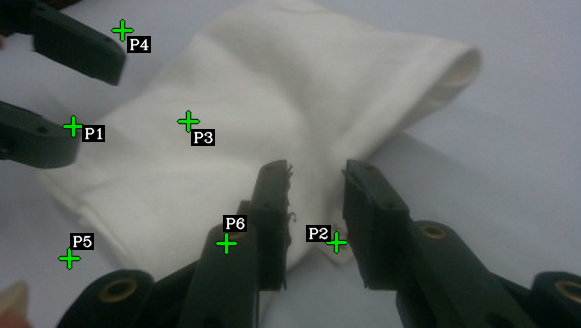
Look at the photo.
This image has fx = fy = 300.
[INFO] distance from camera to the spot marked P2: 14.0 cm
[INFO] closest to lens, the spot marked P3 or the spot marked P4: the spot marked P3
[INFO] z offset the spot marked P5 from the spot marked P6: 8.5 cm
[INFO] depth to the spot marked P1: 19.9 cm
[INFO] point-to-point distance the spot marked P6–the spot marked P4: 26.8 cm
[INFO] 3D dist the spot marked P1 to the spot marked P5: 9.5 cm
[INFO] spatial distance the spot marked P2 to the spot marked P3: 8.9 cm
